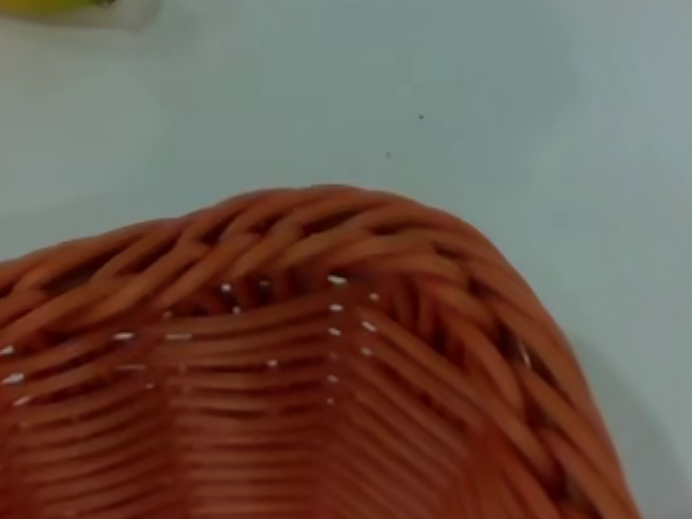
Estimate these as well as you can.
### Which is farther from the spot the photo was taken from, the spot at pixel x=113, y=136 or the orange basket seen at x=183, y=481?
spot at pixel x=113, y=136

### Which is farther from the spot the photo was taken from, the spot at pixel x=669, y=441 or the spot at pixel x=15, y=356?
spot at pixel x=669, y=441

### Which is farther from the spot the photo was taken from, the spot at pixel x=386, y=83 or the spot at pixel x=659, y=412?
spot at pixel x=386, y=83

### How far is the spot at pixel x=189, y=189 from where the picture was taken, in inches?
10.7

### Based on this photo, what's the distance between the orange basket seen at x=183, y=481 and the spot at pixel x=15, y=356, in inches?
1.6

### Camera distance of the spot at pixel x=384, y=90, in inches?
11.1

